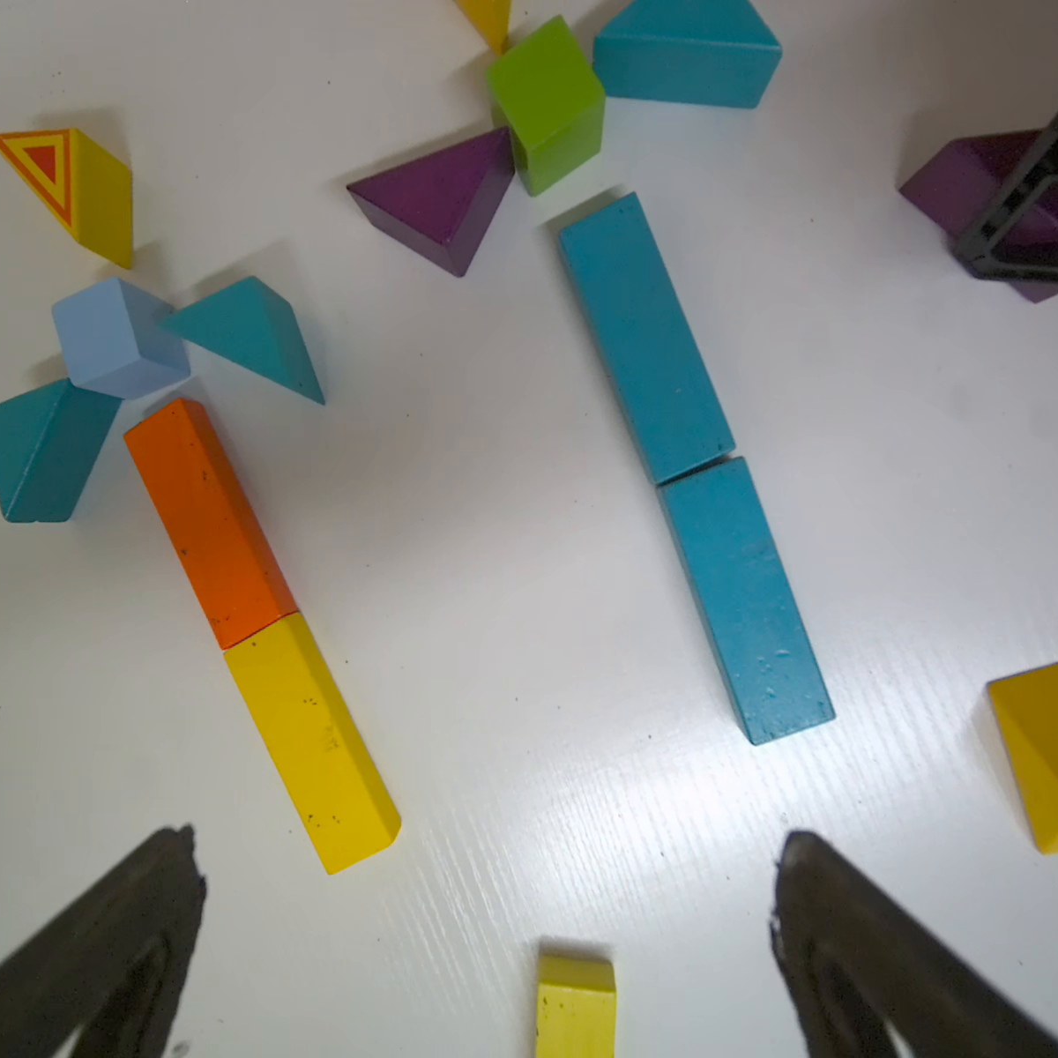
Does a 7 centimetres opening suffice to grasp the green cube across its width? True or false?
True.

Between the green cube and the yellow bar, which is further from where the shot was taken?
The yellow bar.

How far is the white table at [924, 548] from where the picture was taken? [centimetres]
Approximately 20.6 centimetres.

